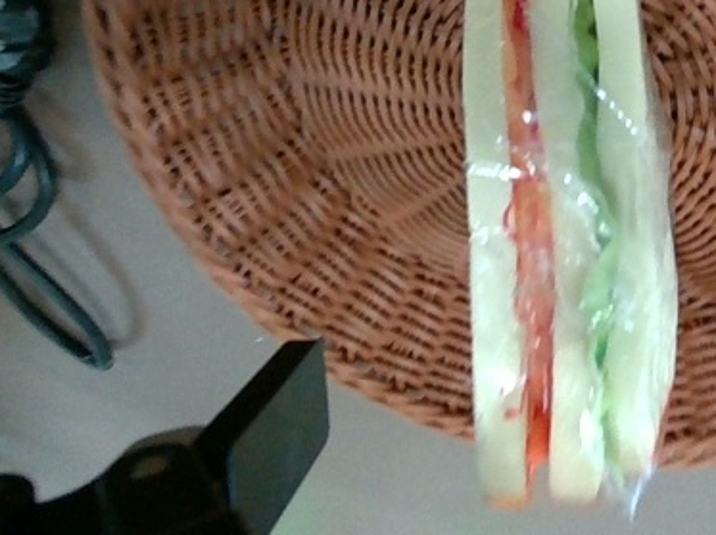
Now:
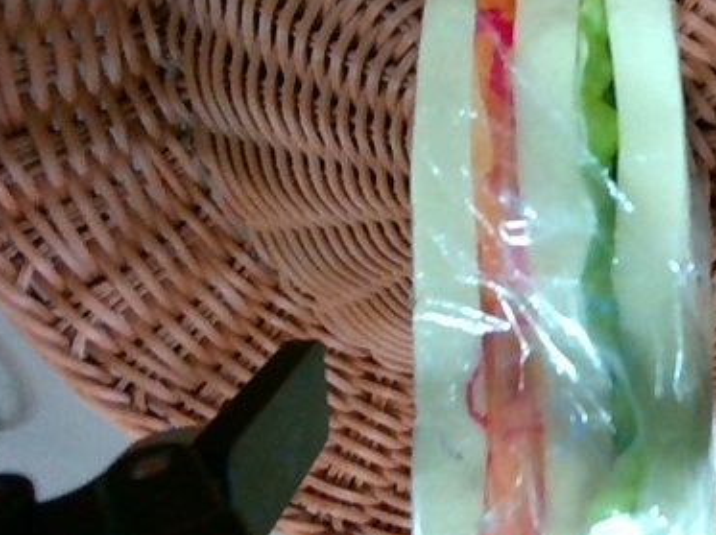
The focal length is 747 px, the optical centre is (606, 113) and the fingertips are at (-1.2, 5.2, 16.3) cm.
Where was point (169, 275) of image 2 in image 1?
[273, 191]
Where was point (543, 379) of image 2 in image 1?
[552, 209]
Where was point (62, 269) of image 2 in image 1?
[202, 181]
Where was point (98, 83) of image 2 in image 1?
[229, 44]
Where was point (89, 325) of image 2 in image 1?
[220, 224]
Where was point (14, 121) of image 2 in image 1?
[176, 70]
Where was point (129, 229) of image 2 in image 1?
[246, 155]
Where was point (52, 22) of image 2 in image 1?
out of view
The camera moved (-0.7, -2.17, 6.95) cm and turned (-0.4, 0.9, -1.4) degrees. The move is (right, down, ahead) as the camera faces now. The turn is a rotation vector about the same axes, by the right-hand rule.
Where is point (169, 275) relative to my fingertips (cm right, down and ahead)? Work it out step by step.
Match in image 1: (273, 191)
Lens distortion: small
Corrected for the turn = (273, 191) rotated by (0.4, -0.9, 1.4) degrees = (257, 178)
Disparity in y = 178 - 275 = -97 px
Pixels from centre = 178 - 113 = 65 px
Depth = (focal length * move down - pixels from centre * move ahead) / disparity = (747 * (-2.17) - 65 * 6.95) / (-97) = (-1620.99 - 451.75) / (-97) = -2072.74 / (-97) = 21.4 cm
Right of the camera: about -12.7 cm
Down from the camera: about 4.7 cm
Offset = (right, down, depth) - fingertips = (-12.7, 4.7, 21.4) - (-1.2, 5.2, 16.3) = (-11.5, -0.5, 5.1) cm
Between the fingers? no
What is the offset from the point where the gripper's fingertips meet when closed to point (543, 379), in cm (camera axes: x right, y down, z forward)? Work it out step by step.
Match in image 1: (552, 209)
Lens distortion: small
Corrected for the turn = (552, 209) rotated by (0.4, -0.9, 1.4) degrees = (538, 202)
Disparity in y = 202 - 379 = -177 px
Pixels from centre = 202 - 113 = 89 px
Depth = (focal length * move down - pixels from centre * move ahead) / disparity = (747 * (-2.17) - 89 * 6.95) / (-177) = (-1620.99 - 618.55) / (-177) = -2239.54 / (-177) = 12.7 cm
Right of the camera = (x - centre x) * depth / focal length = (543 - 606) * 12.7 / 747 = -1.1 cm
Down from the camera = (y - centre y) * depth / focal length = (379 - 113) * 12.7 / 747 = 4.5 cm
Offset = (right, down, depth) - fingertips = (-1.1, 4.5, 12.7) - (-1.2, 5.2, 16.3) = (0.1, -0.7, -3.6) cm
Between the fingers? maybe
